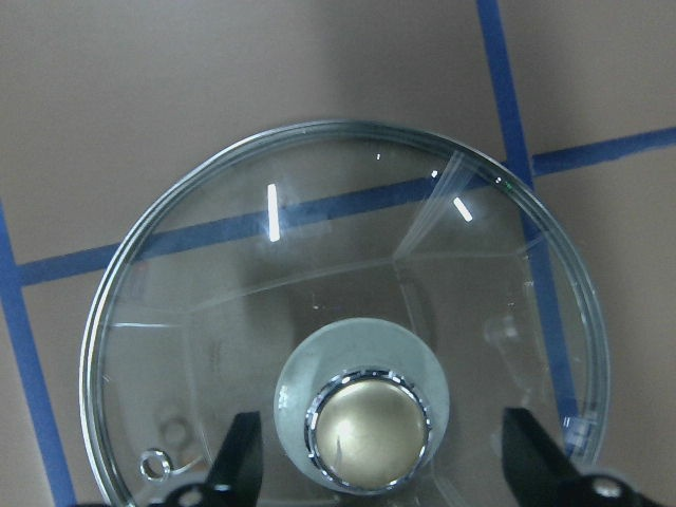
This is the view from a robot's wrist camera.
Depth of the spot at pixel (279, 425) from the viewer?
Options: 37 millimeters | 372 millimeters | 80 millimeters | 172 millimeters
172 millimeters
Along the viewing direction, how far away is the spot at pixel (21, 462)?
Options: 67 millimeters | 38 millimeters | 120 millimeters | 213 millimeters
213 millimeters
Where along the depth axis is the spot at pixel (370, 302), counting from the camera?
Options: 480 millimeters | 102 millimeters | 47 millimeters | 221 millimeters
221 millimeters
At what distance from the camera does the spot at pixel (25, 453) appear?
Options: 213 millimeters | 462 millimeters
213 millimeters
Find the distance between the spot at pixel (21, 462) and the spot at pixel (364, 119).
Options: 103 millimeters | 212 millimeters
212 millimeters
